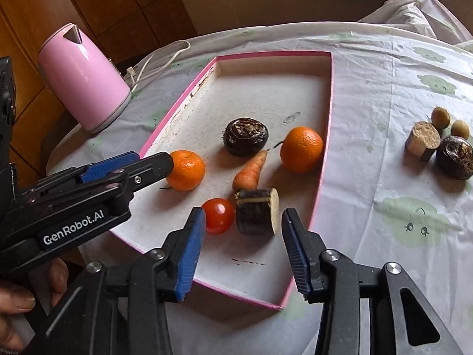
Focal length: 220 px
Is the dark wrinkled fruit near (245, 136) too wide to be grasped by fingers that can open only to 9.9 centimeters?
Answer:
No.
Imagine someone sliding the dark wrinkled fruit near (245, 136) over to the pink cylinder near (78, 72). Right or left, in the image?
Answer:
Left.
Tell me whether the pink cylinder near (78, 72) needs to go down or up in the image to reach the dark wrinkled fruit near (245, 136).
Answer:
Down.
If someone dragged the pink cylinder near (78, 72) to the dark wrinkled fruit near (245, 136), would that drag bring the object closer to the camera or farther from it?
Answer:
Closer.
